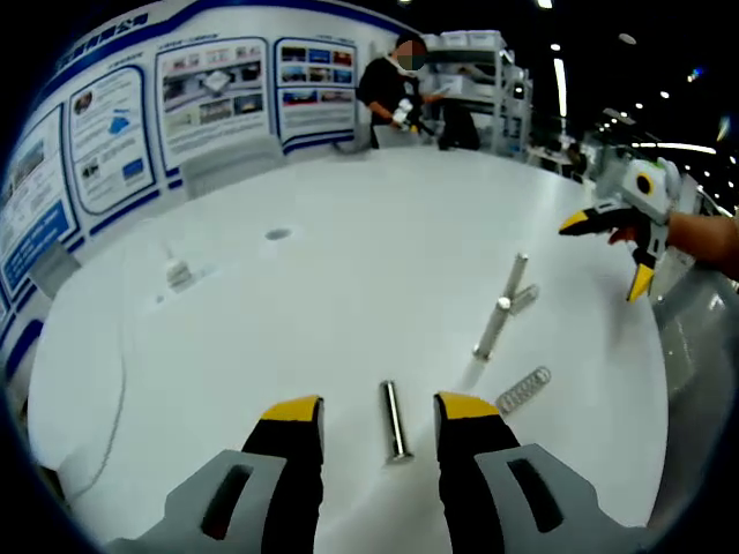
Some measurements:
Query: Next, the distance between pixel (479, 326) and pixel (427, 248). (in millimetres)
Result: around 142 millimetres
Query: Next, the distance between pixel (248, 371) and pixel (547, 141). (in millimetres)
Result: around 5932 millimetres
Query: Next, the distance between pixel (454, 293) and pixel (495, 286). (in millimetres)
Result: around 55 millimetres
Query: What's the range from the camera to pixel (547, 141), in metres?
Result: around 3.56 metres
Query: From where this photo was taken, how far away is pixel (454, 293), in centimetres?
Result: around 25 centimetres
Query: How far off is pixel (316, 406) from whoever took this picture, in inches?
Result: around 4 inches
